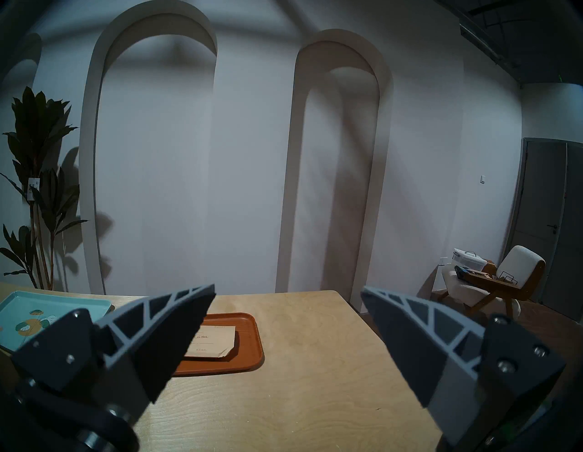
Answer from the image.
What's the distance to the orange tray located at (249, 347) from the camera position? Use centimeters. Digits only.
44.1
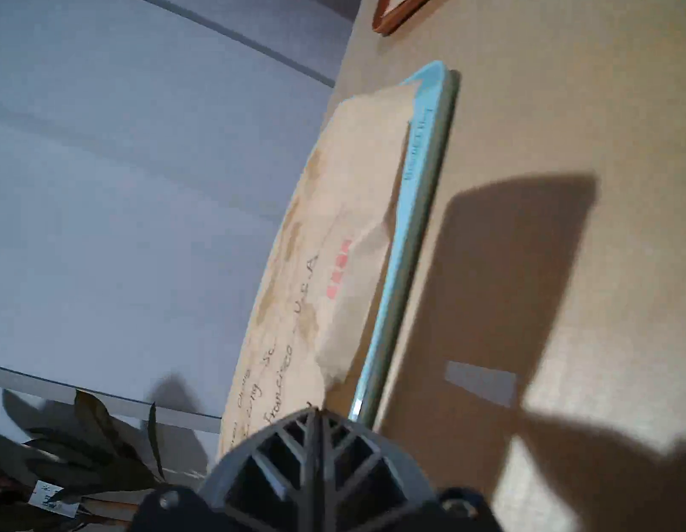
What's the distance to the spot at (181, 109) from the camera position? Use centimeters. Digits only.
132.4
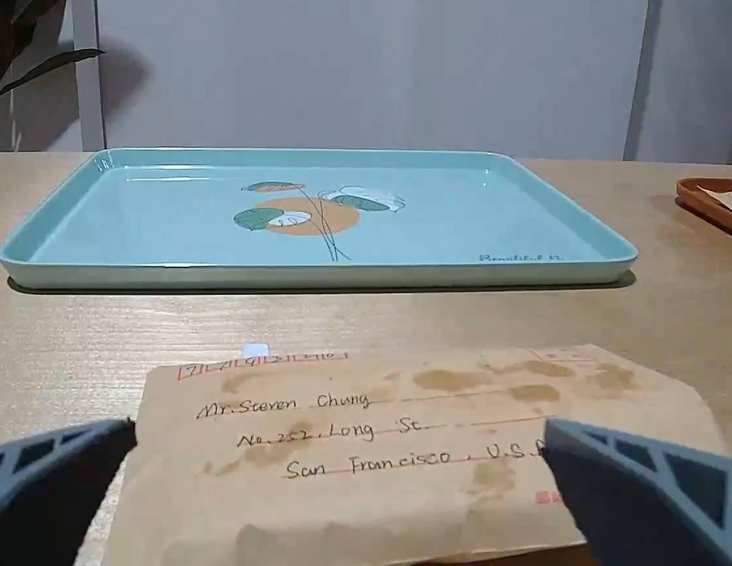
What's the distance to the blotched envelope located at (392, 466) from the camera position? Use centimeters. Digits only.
17.2
